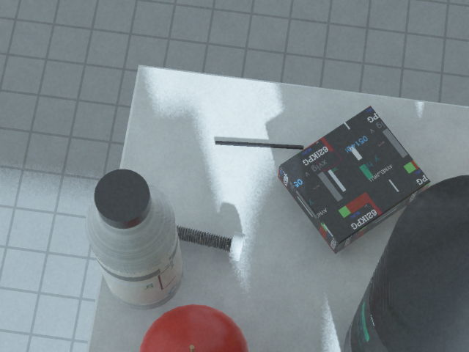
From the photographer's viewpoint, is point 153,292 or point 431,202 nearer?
point 431,202

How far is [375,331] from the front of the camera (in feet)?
1.96

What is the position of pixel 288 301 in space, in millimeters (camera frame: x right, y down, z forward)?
(36, 83, 760)

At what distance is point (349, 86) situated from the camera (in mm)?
1581

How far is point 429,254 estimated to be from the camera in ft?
1.65

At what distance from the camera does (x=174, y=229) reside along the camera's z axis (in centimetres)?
66.2

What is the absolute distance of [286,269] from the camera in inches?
30.20

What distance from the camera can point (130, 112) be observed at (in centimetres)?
80.6

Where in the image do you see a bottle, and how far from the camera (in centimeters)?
[135,240], 63.5 centimeters

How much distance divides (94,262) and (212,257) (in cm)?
74.9

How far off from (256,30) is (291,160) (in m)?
0.86

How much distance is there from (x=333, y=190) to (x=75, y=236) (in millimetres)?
802

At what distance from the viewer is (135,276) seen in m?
0.68

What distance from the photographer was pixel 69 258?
150.0 cm

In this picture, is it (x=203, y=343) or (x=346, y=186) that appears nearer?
(x=203, y=343)

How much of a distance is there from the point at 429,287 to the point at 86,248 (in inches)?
40.95

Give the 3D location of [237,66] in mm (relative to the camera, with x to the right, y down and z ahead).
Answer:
(5, -153, 1591)

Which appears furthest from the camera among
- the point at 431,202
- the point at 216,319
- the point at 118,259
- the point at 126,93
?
the point at 126,93
